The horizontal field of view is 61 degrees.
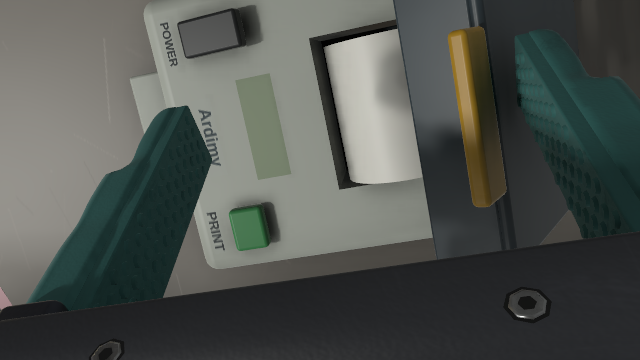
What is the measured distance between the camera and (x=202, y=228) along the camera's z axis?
10.16 inches

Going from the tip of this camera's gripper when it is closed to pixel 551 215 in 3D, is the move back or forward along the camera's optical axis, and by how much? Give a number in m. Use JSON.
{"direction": "forward", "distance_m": 0.020}

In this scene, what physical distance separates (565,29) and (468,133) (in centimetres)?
8.7

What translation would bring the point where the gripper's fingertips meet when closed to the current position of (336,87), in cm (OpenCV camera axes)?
(-0.1, -1.9, 8.4)

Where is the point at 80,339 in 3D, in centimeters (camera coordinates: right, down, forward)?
(-3.1, 2.1, 7.1)

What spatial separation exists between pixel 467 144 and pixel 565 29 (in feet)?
0.29

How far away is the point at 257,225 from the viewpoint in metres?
0.25

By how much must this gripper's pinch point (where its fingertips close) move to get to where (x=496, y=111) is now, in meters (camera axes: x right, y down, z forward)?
(0.037, 0.004, -0.012)

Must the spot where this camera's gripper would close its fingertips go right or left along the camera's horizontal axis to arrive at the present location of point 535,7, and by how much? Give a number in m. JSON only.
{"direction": "right", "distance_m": 0.058}

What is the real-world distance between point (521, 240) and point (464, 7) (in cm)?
6.5

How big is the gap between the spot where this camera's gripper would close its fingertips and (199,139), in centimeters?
4.5

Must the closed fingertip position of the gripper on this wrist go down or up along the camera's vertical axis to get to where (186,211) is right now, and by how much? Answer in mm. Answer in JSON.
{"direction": "down", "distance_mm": 30}

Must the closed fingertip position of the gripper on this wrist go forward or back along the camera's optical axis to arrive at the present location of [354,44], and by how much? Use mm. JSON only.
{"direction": "forward", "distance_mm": 68}

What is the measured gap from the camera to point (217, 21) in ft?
0.74

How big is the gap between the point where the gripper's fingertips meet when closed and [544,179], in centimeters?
6.6

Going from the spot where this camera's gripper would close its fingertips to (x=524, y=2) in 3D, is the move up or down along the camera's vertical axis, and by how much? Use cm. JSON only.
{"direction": "up", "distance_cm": 3.0}

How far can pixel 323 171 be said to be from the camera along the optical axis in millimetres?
244

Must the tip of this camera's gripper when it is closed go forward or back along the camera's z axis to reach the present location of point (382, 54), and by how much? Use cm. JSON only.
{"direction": "forward", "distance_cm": 6.5}

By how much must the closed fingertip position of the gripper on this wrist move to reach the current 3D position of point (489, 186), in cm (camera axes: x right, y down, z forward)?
(3.4, 2.3, -1.8)

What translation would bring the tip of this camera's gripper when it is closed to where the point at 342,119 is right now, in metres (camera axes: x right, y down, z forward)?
(0.002, -0.005, 0.087)
